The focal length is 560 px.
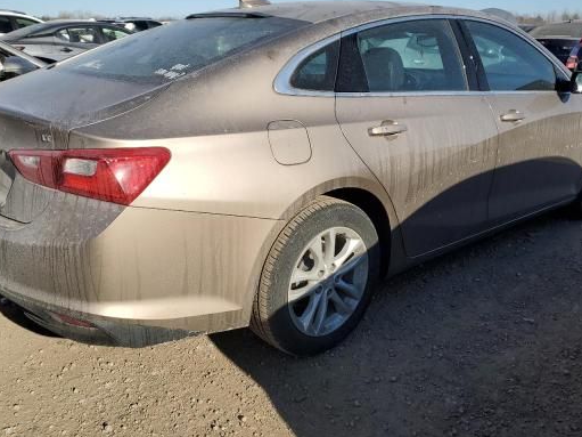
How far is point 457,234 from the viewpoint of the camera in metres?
3.30

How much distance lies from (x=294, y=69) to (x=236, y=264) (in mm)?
904

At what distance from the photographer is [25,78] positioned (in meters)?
2.75

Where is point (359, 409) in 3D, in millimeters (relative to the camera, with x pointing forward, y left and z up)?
(2416, -292, -812)

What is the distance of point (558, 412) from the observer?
2.37m

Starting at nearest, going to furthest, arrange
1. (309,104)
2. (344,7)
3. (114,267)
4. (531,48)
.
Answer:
1. (114,267)
2. (309,104)
3. (344,7)
4. (531,48)

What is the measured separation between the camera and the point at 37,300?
2.13m

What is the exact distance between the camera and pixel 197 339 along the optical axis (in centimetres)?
290

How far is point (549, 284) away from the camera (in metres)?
3.51

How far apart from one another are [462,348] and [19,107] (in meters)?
2.31

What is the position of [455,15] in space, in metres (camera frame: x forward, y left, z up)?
(3.31, -0.95, 1.18)

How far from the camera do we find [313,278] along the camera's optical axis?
262cm

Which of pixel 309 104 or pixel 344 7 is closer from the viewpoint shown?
pixel 309 104

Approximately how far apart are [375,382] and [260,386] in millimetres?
524

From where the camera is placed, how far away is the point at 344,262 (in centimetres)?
275

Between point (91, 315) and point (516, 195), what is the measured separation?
2.72 metres

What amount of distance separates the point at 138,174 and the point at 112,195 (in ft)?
0.39

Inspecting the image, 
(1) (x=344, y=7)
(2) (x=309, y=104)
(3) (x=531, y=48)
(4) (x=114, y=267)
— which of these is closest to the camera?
(4) (x=114, y=267)

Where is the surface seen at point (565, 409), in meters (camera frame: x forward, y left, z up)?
(2.39, -1.15, -0.80)

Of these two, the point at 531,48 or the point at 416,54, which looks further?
the point at 531,48

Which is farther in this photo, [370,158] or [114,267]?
[370,158]

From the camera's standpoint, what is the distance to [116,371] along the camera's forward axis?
2.63 m

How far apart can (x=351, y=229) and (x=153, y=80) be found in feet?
3.70
